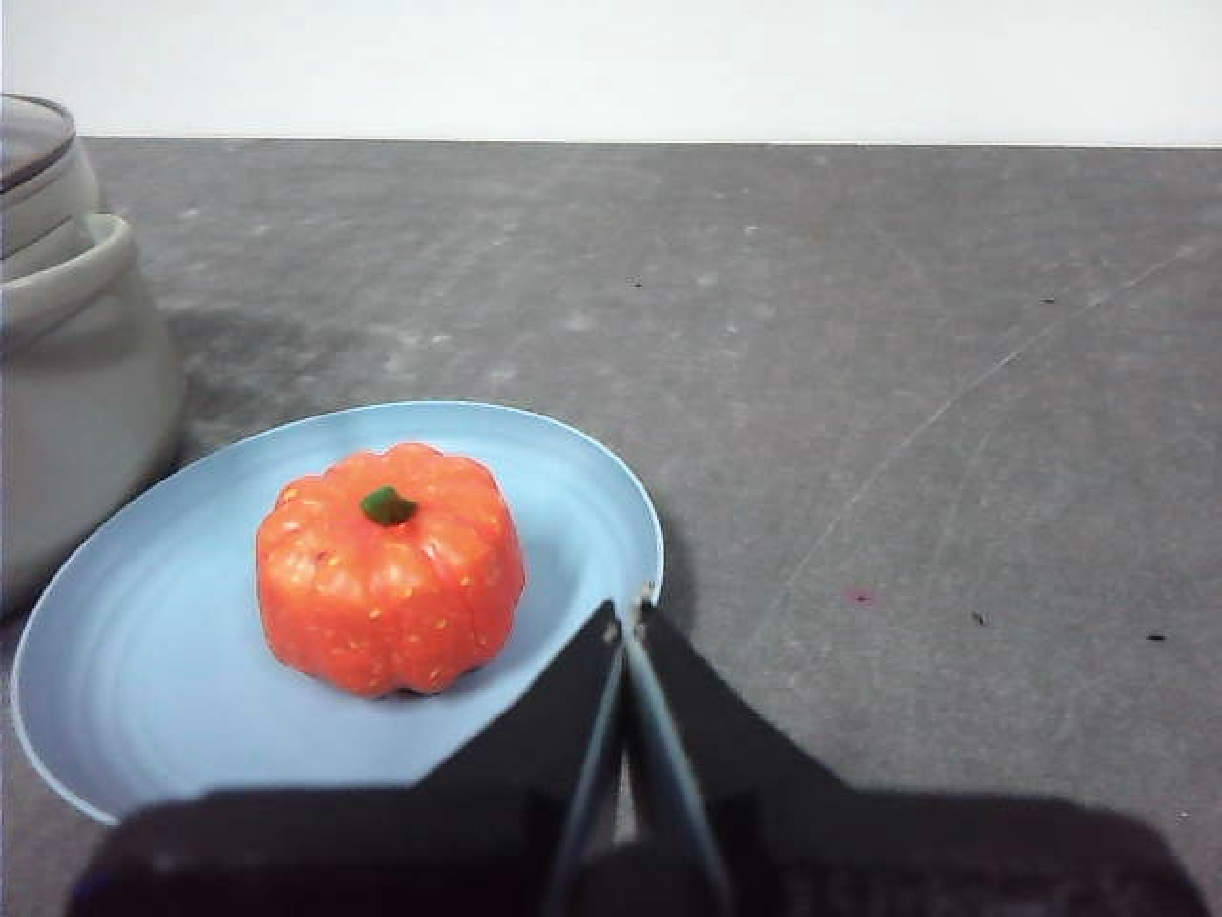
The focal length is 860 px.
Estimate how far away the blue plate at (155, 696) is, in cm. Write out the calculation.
True size ≈ 19.6 cm
Opposite edges: (21, 643), (661, 559)
Size in the image = sqrt((661 - 21)^2 + (643 - 559)^2) = 645 px
Distance from the camera = focal length * true size / size in the image = 860 * 19.6 / 645 = 26.1 cm
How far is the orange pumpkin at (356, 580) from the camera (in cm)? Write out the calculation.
True size ≈ 7.5 cm
Opposite edges: (257, 600), (518, 548)
Size in the image = sqrt((518 - 257)^2 + (600 - 548)^2) = 266 px
Distance from the camera = focal length * true size / size in the image = 860 * 7.5 / 266 = 24.2 cm
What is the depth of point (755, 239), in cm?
55.3
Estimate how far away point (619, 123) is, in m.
0.746
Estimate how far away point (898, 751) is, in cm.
24.4
